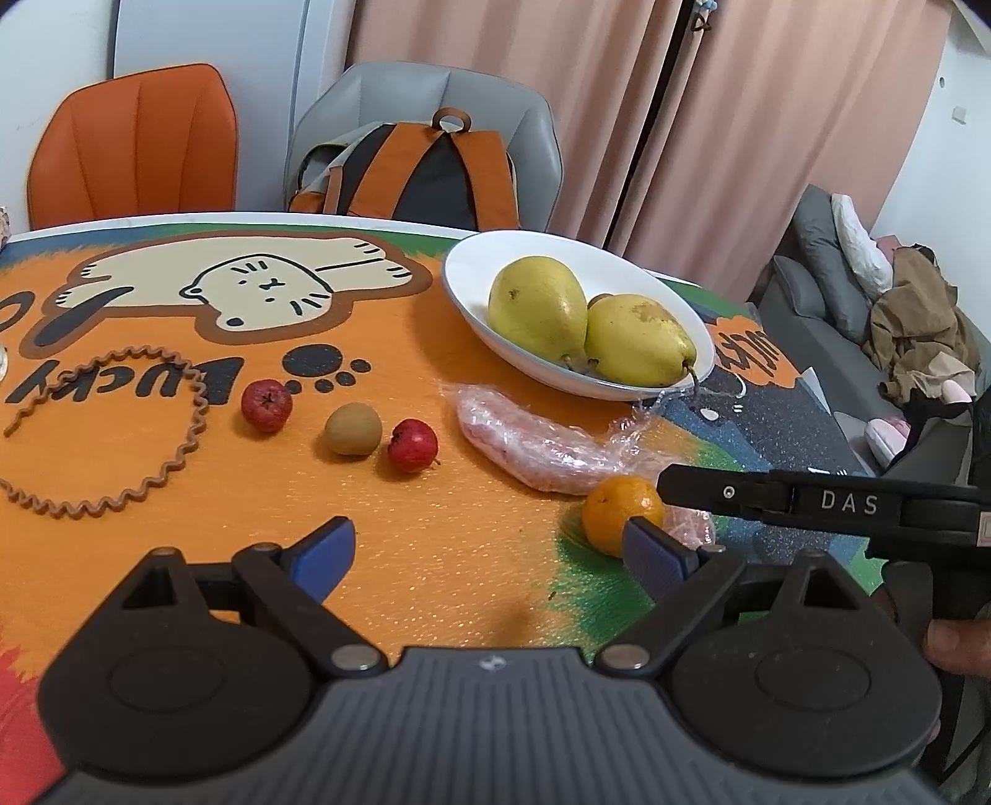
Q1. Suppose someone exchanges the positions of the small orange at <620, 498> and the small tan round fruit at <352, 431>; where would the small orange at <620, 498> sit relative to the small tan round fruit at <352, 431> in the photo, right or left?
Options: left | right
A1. left

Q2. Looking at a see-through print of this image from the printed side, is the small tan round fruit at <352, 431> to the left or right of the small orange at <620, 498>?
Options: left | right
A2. left

